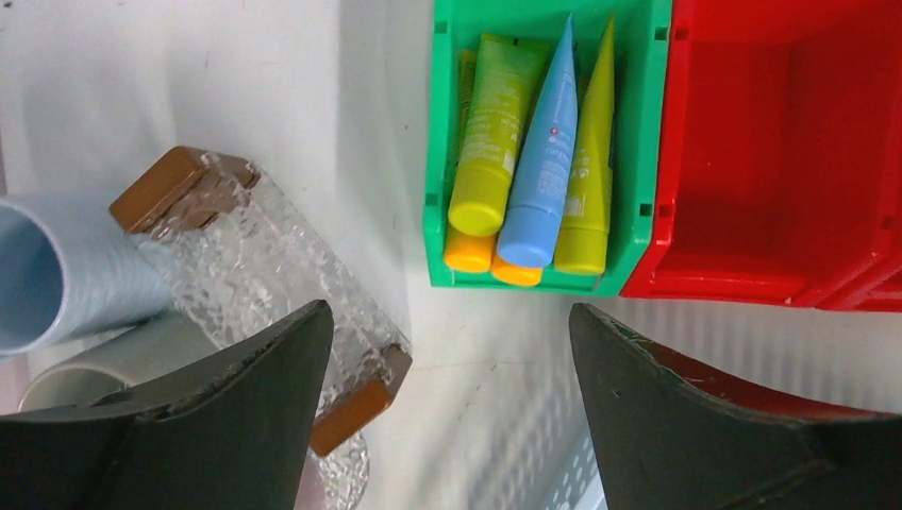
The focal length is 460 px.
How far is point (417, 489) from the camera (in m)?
0.348
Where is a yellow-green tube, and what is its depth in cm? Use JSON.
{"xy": [512, 58], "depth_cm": 28.7}
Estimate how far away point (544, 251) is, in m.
0.223
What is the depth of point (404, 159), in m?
0.321
